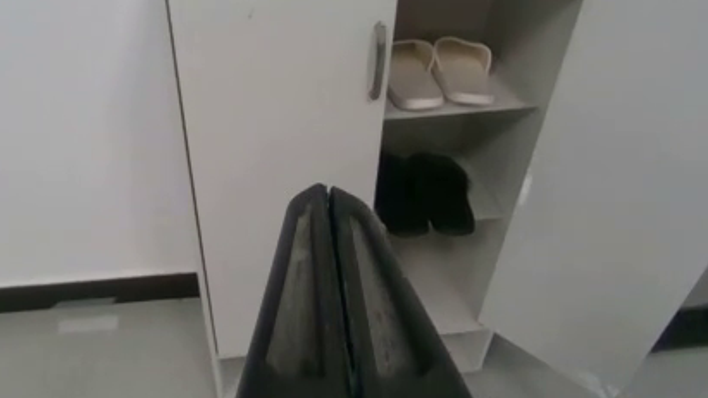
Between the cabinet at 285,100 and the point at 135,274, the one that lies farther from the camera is the point at 135,274.
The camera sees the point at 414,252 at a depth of one hundred eleven centimetres.
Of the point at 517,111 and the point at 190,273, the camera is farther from the point at 190,273.
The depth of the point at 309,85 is sixty-four centimetres.
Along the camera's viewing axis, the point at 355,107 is sixty-seven centimetres out.
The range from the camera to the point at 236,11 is fifty-seven centimetres.
